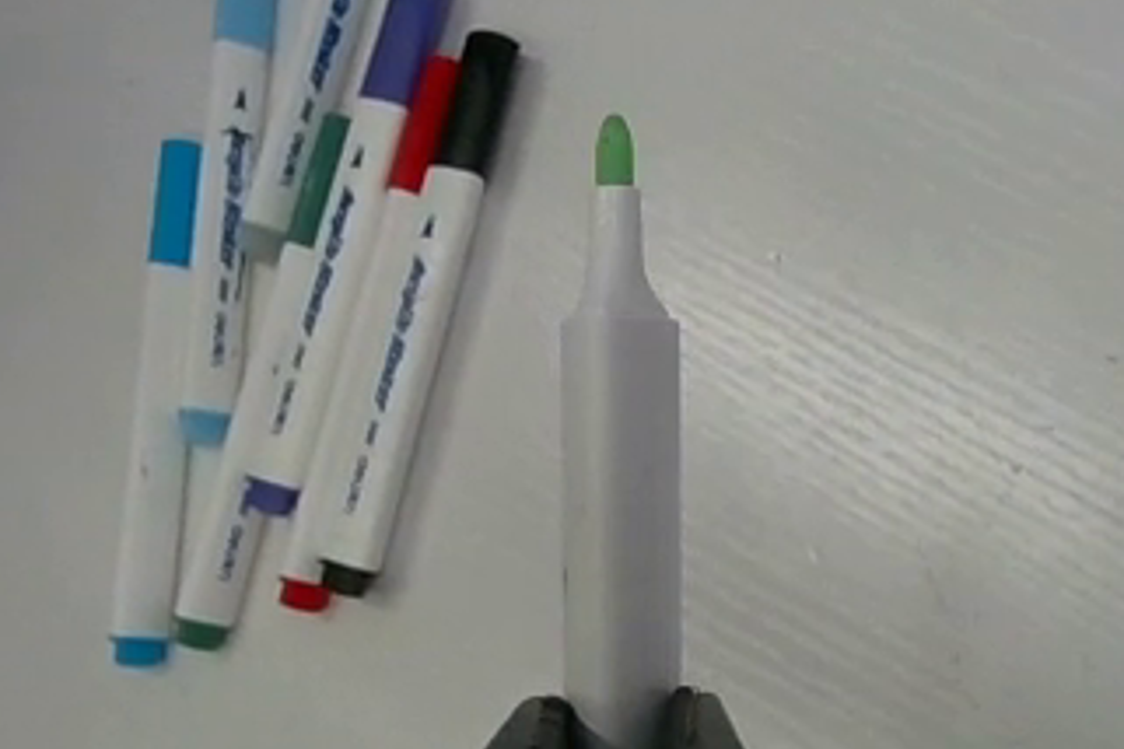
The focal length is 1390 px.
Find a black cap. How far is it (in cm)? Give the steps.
Pixel: (491, 57)
Edges: (461, 169), (497, 34)
Span in the image = √((497 - 461)² + (169 - 34)²) = 140 px
Real span ≈ 2.9 cm
Distance = focal length · real span / span in the image = 1390 · 2.9 / 140 = 28.8 cm
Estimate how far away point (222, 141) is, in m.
0.311
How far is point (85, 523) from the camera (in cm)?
32.5
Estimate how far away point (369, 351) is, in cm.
28.8
